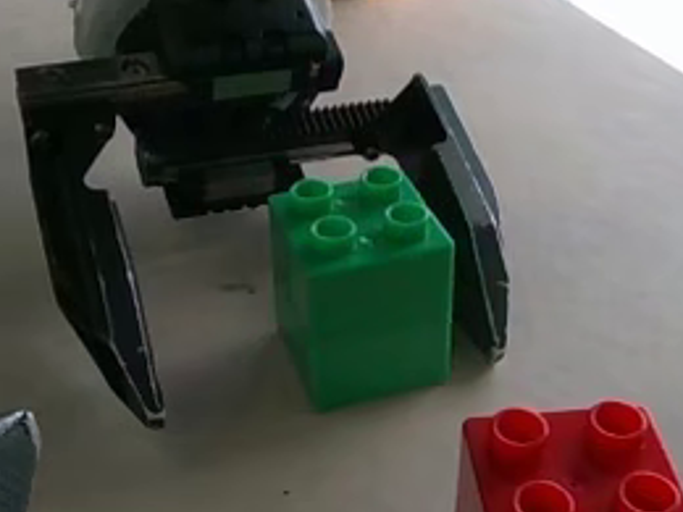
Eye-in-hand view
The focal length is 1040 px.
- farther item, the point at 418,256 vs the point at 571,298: the point at 571,298
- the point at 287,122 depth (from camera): 26.3cm
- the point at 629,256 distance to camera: 26.5cm
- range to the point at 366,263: 20.8cm
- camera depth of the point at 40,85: 23.5cm
